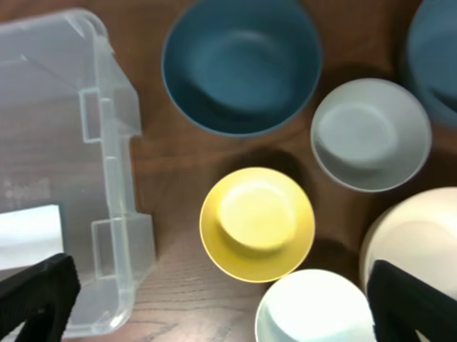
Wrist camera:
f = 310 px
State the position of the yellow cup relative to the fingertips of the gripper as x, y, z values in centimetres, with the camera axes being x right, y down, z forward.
(4.7, 3.3, 27.1)
